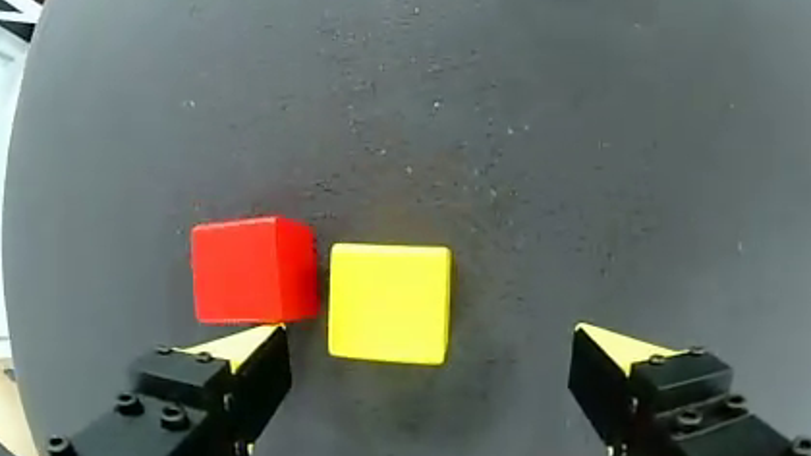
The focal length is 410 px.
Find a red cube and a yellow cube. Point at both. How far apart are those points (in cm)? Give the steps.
Red cube: pixel (251, 267), depth ≈ 10.9 cm
Yellow cube: pixel (391, 292), depth ≈ 10.1 cm
Offset in the image plane ≈ 4.2 cm
Depth offset = 10.9 - 10.1 = 0.8 cm
Total distance = √(offset in the image plane² + depth offset²) = √(4.2² + 0.8²) = 4.3 cm
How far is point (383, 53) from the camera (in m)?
0.15
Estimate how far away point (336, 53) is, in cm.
14.8
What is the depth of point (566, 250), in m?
0.13
